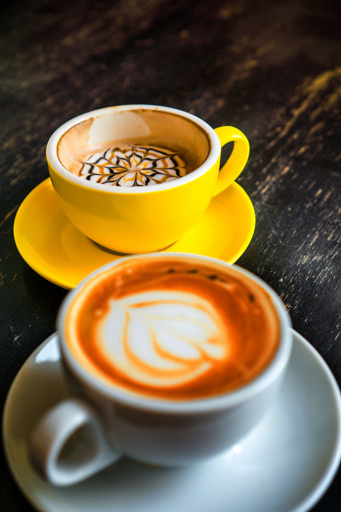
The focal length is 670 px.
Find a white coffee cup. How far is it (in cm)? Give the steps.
Position in the image: (148, 419)
Endpoints: (32, 451), (290, 355)
Apparent span = √((290 - 32)² + (451 - 355)²) = 275 px
Actual span ≈ 10.9 cm
Distance from the camera = focal length × actual span / apparent span = 670 × 10.9 / 275 = 26.6 cm
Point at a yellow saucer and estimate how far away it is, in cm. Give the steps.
Position in the image: (85, 256)
Endpoints: (16, 241), (253, 227)
Apparent span = √((253 - 16)² + (241 - 227)²) = 237 px
Actual span ≈ 14.7 cm
Distance from the camera = focal length × actual span / apparent span = 670 × 14.7 / 237 = 41.6 cm
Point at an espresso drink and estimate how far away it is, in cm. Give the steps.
Position in the image: (172, 329)
Endpoints: (65, 324), (278, 333)
Apparent span = √((278 - 65)² + (333 - 324)²) = 213 px
Actual span ≈ 9.2 cm
Distance from the camera = focal length × actual span / apparent span = 670 × 9.2 / 213 = 28.9 cm
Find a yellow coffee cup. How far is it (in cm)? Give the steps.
Position in the image: (141, 203)
Endpoints: (55, 189), (247, 157)
Apparent span = √((247 - 55)² + (189 - 157)²) = 195 px
Actual span ≈ 11.2 cm
Distance from the camera = focal length × actual span / apparent span = 670 × 11.2 / 195 = 38.5 cm
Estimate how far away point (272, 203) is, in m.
0.465
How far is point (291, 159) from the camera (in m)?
0.515
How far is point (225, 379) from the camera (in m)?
0.271
